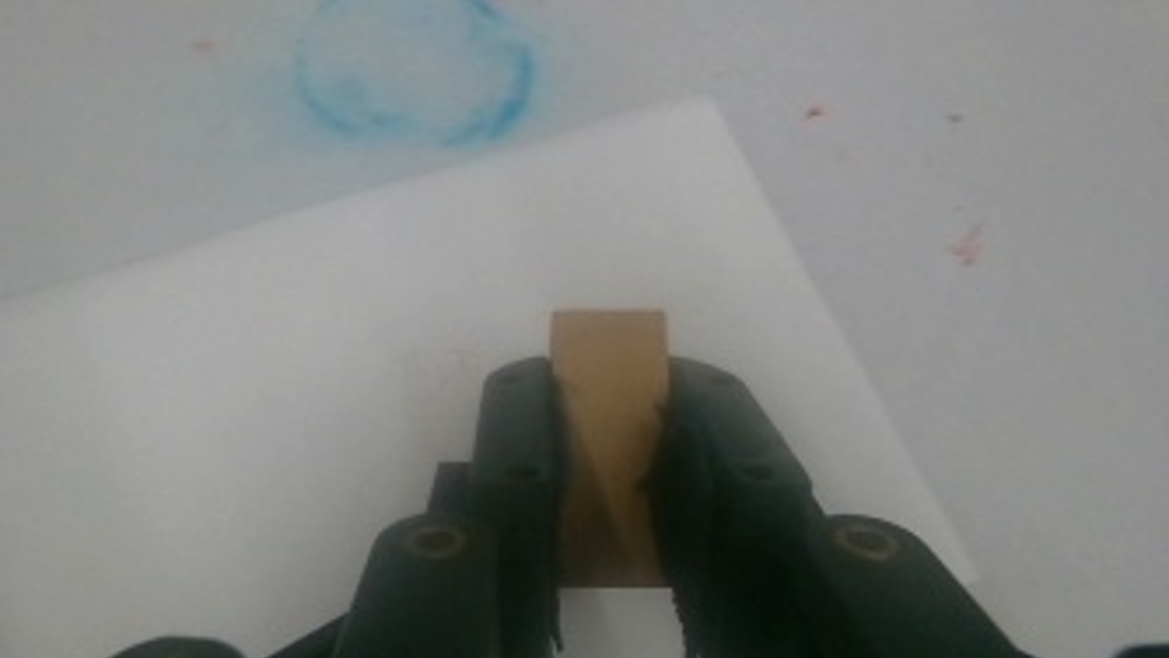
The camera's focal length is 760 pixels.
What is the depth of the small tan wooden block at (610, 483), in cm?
9.9
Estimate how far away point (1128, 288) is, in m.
0.158
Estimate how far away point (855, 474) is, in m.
0.137
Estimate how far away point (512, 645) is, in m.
0.079
